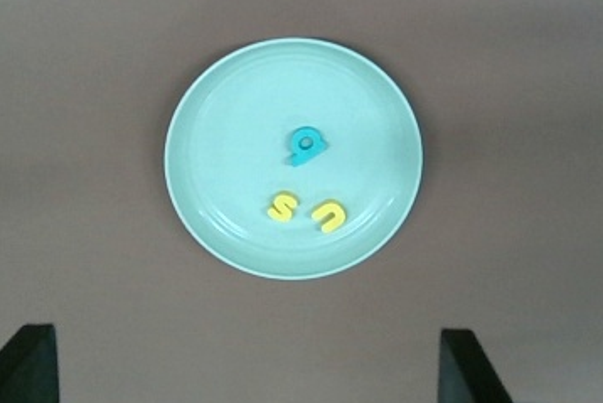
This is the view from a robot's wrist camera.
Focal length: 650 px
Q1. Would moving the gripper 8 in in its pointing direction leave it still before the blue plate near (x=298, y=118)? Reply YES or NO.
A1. YES

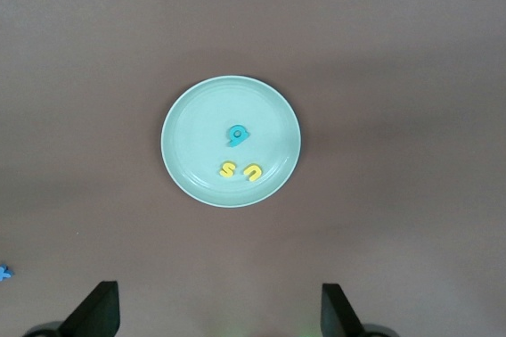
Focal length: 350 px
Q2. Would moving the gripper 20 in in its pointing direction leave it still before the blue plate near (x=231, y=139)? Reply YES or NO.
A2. NO

